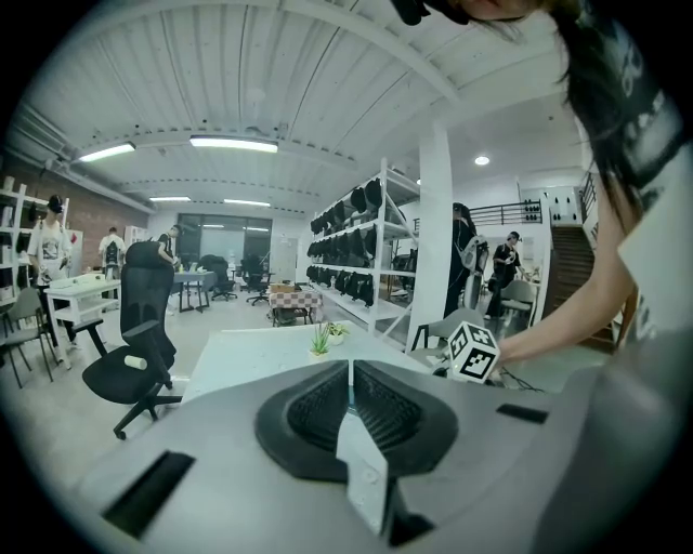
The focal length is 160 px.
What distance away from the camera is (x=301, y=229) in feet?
15.360

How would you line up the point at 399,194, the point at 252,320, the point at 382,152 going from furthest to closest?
the point at 252,320 > the point at 382,152 > the point at 399,194

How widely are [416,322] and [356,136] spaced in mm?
2636

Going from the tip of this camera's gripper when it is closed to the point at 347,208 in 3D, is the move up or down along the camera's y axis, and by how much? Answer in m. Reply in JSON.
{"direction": "up", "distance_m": 0.916}

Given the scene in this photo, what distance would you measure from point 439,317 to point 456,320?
300 millimetres

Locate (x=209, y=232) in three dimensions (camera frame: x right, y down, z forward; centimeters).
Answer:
(-412.6, -133.4, 392.8)

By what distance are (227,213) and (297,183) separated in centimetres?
244.8

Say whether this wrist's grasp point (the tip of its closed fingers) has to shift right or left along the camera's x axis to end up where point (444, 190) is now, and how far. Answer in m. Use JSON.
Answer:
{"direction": "right", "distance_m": 0.911}

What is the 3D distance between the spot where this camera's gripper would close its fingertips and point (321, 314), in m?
2.170

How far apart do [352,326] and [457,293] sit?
1.341 metres

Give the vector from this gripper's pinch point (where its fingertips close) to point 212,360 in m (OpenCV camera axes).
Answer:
(-0.400, 0.192, 0.252)

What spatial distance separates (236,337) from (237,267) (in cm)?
479.4

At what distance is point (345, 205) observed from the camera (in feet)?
6.417

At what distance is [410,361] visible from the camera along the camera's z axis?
1.597 ft

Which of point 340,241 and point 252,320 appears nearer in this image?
point 340,241

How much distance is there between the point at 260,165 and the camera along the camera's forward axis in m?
2.702

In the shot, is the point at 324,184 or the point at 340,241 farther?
the point at 324,184

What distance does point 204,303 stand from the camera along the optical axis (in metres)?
2.852

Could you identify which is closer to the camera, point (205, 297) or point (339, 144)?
point (339, 144)

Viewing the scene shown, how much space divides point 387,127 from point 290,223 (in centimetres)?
361.5

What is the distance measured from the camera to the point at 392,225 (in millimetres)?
1397

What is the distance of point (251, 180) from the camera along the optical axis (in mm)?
3253

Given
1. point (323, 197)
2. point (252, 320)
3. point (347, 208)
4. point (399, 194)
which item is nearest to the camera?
point (399, 194)

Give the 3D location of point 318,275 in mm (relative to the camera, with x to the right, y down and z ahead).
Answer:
(-448, -19, 2503)

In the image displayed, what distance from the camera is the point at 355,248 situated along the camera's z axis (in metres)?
1.559

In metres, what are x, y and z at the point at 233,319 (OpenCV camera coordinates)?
(-1.983, 0.750, 2.445)

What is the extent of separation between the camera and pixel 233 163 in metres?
2.516
